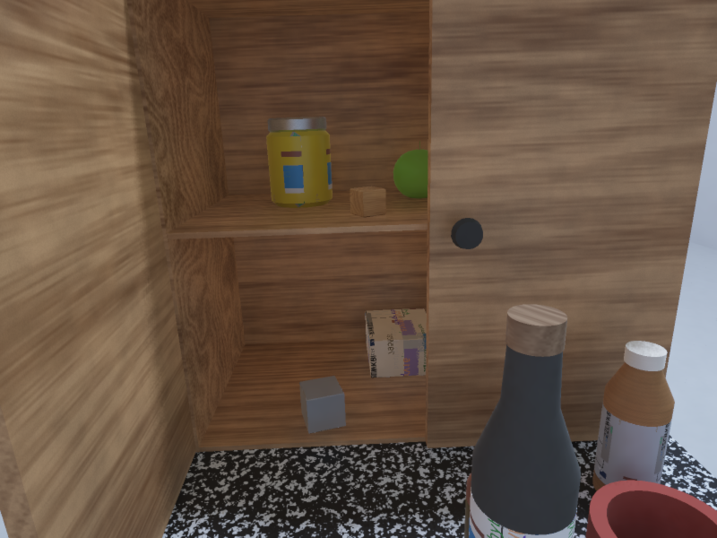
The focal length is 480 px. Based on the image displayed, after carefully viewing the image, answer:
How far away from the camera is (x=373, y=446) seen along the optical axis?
1.681 ft

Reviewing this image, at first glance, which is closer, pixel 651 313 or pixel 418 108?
pixel 651 313

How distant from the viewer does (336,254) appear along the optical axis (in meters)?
0.714

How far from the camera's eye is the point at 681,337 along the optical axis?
2299mm

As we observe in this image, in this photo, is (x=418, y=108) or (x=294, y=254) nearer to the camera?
(x=418, y=108)

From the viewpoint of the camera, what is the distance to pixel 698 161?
425mm

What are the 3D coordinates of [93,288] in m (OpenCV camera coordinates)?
(-0.171, 0.012, 0.309)

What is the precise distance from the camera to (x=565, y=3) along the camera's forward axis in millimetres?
385

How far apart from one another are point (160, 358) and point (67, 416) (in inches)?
5.90

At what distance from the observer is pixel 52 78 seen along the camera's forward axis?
0.274m

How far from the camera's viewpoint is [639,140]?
418mm

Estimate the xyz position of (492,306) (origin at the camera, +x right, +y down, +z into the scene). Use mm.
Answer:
(128, 36, 459)

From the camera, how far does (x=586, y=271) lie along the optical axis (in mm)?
451

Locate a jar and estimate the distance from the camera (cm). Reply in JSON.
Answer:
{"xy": [299, 161], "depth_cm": 53.8}

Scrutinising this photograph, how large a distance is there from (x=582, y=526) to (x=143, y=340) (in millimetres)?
395

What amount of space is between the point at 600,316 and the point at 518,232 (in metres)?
0.122

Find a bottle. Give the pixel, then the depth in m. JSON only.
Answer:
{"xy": [527, 438], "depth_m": 0.256}

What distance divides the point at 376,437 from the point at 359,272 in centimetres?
27.1

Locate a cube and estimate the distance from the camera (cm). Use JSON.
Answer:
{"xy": [323, 403], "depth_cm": 52.3}
